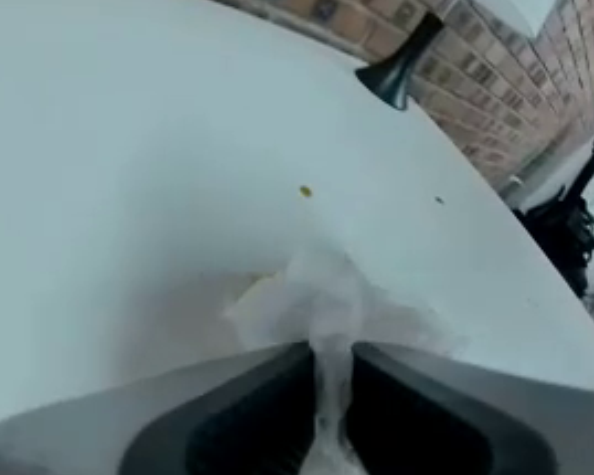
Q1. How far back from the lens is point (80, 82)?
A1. 0.161 m.

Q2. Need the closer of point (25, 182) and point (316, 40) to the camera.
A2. Point (25, 182).

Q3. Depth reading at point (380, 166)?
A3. 0.294 m.

